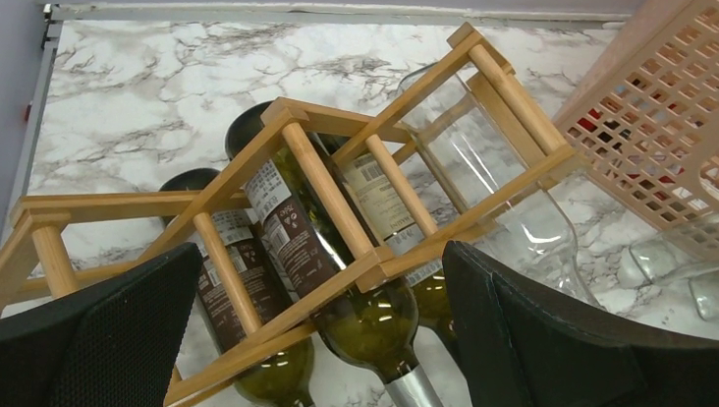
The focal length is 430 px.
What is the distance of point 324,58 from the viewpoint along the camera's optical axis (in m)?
0.577

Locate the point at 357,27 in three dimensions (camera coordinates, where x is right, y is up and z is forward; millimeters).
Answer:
(-4, 254, 607)

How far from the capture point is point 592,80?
50.1 centimetres

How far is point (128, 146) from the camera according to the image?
1.600ft

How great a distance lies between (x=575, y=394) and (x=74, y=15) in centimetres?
70.2

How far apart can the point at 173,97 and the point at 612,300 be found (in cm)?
58.4

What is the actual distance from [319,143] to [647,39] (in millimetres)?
323

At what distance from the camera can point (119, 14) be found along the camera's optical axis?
559mm

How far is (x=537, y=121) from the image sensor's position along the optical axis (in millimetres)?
293

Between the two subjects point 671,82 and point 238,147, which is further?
point 671,82

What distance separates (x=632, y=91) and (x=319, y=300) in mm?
402

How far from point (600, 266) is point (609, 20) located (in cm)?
42.2

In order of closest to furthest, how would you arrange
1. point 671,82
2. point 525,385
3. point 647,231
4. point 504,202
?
1. point 525,385
2. point 504,202
3. point 671,82
4. point 647,231

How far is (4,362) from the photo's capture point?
0.198 feet

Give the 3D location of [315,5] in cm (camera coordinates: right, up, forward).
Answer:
(-6.4, 28.8, 61.1)

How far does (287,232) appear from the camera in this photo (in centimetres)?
29.7

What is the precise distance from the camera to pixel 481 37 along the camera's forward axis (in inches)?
12.09

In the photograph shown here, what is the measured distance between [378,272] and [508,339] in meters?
0.139

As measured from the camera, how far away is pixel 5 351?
2.39 inches

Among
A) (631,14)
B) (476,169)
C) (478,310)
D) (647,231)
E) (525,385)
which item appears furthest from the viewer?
(631,14)

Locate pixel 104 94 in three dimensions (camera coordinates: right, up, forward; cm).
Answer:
(-31.6, 13.4, 50.8)

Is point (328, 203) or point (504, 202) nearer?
point (328, 203)

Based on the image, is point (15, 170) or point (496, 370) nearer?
point (496, 370)
